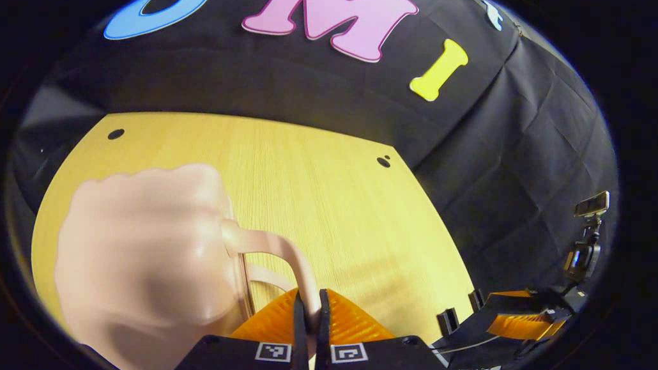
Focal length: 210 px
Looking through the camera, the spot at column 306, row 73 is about 49.0 cm away.
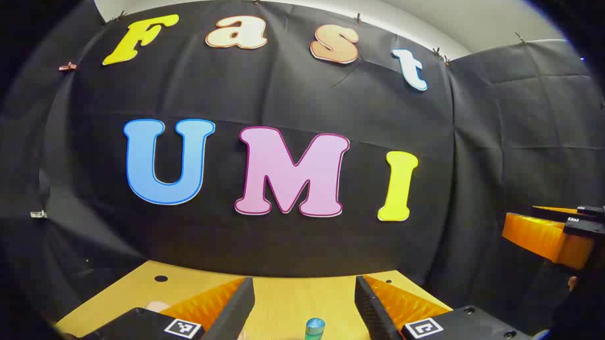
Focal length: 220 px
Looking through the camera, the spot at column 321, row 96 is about 71.9 cm away.
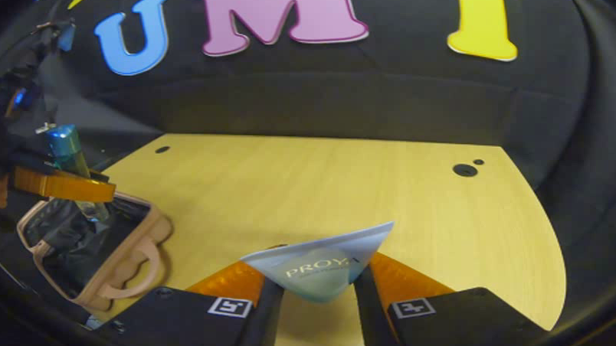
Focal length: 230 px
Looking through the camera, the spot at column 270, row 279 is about 10.5 cm away.
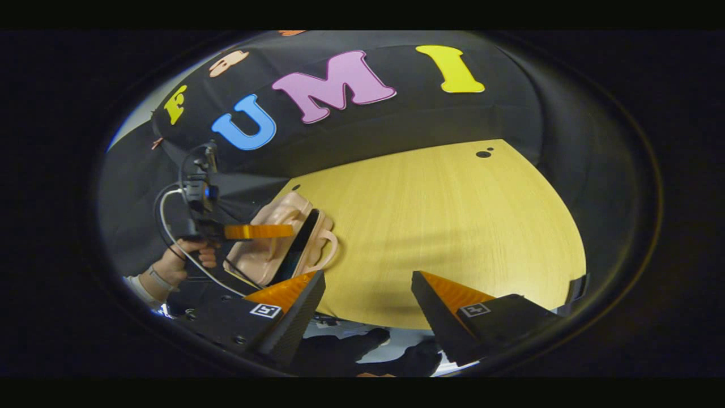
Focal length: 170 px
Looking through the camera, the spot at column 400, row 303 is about 27.4 cm away.
